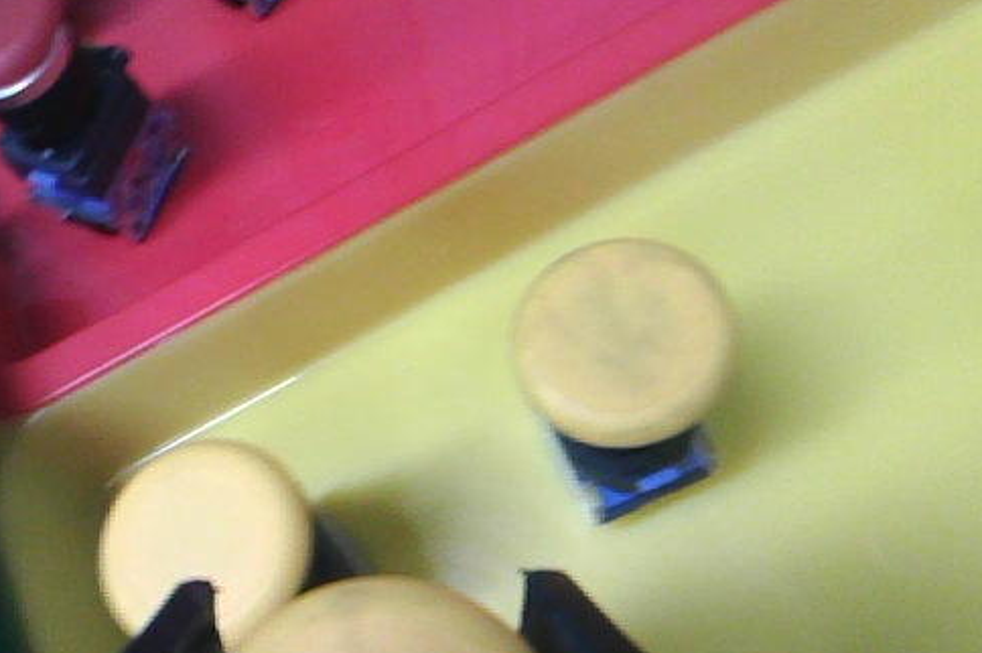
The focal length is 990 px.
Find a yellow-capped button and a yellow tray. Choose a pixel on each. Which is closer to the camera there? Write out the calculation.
Yellow-capped button: at (623, 331), depth ~ 16.9 cm
Yellow tray: at (826, 153), depth ~ 25.2 cm
Depths: 16.9 < 25.2
Answer: yellow-capped button
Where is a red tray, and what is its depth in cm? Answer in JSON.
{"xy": [425, 43], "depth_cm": 28.8}
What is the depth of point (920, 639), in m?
0.212
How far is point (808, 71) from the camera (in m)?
0.253
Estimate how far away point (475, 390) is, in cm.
25.2
